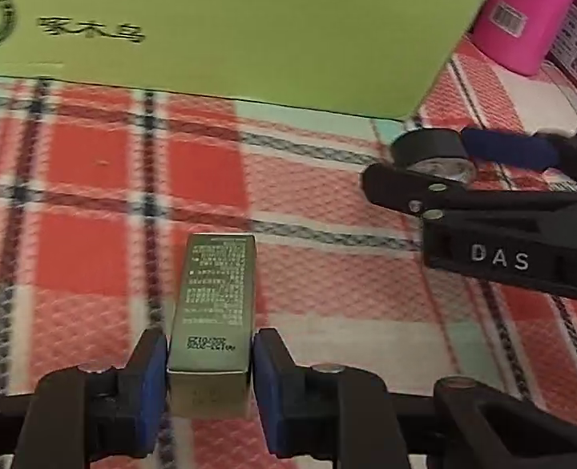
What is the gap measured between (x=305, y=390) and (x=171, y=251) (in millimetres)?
118

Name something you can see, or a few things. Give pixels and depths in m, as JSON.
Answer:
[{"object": "tape roll", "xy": [432, 155], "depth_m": 0.276}, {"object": "lime-green box", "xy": [170, 9], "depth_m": 0.232}, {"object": "small olive-green box", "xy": [215, 321], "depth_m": 0.147}]

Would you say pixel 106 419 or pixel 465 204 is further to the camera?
pixel 465 204

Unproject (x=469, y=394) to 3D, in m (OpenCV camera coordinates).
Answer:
(0.032, 0.028, 0.098)

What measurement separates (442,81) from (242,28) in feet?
0.55

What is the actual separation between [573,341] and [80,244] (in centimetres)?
23.2

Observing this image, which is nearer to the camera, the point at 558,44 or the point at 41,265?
the point at 41,265

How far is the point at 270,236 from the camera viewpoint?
0.783 feet

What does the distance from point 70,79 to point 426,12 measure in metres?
0.17

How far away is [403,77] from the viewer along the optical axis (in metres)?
0.29

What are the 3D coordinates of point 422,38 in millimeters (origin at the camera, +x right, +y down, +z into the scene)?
(68, -94, 276)

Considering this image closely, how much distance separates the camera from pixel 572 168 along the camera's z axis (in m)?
0.26

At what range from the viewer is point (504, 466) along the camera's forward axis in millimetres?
74

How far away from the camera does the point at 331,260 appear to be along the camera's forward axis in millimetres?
244

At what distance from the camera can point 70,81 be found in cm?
25.0

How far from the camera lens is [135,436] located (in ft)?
0.31

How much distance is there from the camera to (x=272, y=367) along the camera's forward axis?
0.394 ft

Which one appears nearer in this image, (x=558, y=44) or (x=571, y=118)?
(x=571, y=118)
